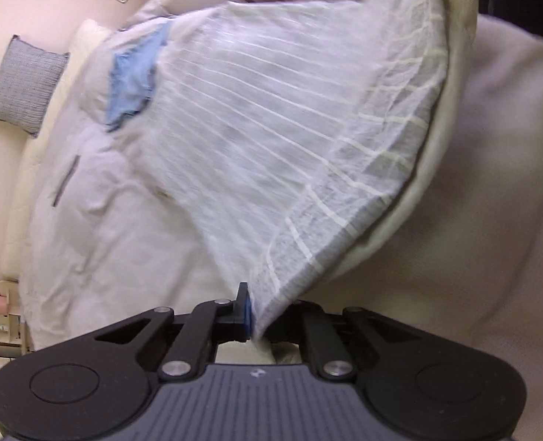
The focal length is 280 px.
Along the camera's viewing axis, the surface at <96, 60> is 27.1 inches out.
The surface at <43, 329> has a depth from the camera of 24.5 inches.
The camera sees the surface at <186, 358> at a depth of 2.4 inches.
The surface at <158, 34> appears at a camera distance of 20.9 inches.
From where the picture was taken, the surface at <75, 104> is about 31.5 inches away.
